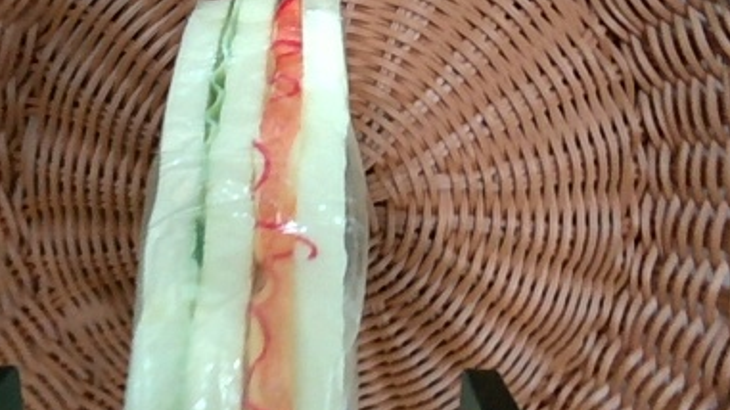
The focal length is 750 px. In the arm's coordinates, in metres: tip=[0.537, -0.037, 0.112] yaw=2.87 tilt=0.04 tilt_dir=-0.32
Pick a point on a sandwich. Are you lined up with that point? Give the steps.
Sandwich: pixel (250, 286)
Spot straight below the gripper: (247, 380)
Offset right in the image ~ 0.000 m
Offset up in the image ~ 0.019 m
Image right, in the arm's axes = (cos(yaw), sin(yaw)) = (cos(2.87), sin(2.87)) = (-0.963, 0.268)
Image up, in the arm's axes = (-sin(yaw), cos(yaw)) = (-0.268, -0.963)
Move = offset right * image right + offset up * image up = 0.000 * (-0.963, 0.268) + 0.019 * (-0.268, -0.963) = (-0.005, -0.018) m
Goal = tip + move = (0.537, -0.037) + (-0.005, -0.018) = (0.532, -0.055) m
Length of the move = sqrt((-0.005)**2 + (-0.018)**2) = 0.019 m
Lined up (within 0.02 m)? 0.019 < 0.02, so yes
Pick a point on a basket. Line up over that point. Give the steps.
Basket: pixel (585, 56)
Spot straight below the gripper: (247, 380)
Offset right in the image ~ 0.102 m
Offset up in the image ~ 0.066 m
Image right, in the arm's axes = (cos(yaw), sin(yaw)) = (cos(2.87), sin(2.87)) = (-0.963, 0.268)
Image up, in the arm's axes = (-sin(yaw), cos(yaw)) = (-0.268, -0.963)
Move = offset right * image right + offset up * image up = 0.102 * (-0.963, 0.268) + 0.066 * (-0.268, -0.963) = (-0.116, -0.036) m
Goal = tip + move = (0.537, -0.037) + (-0.116, -0.036) = (0.421, -0.073) m
Length of the move = sqrt((-0.116)**2 + (-0.036)**2) = 0.121 m
Already lined up (within 0.02 m)? 0.121 >= 0.02, so no
